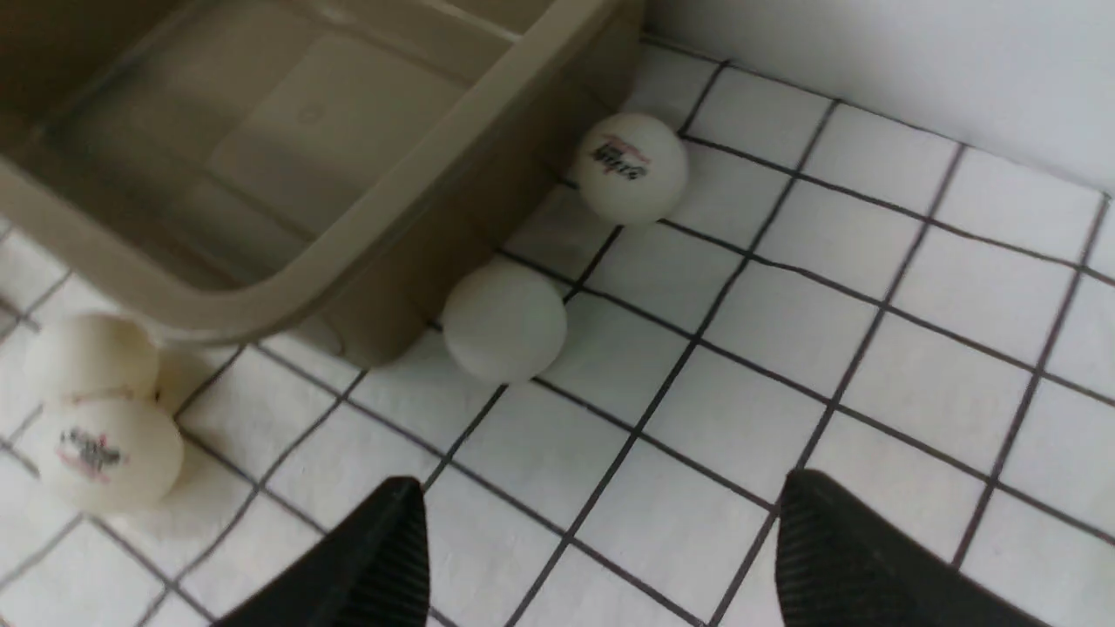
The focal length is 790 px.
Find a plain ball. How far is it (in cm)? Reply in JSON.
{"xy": [505, 307], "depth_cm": 26.9}
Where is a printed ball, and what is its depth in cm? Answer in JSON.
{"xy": [106, 447], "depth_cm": 25.8}
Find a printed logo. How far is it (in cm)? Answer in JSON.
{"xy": [617, 155], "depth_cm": 28.1}
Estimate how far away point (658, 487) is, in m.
0.244
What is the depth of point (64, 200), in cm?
23.2
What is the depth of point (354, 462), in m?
0.267
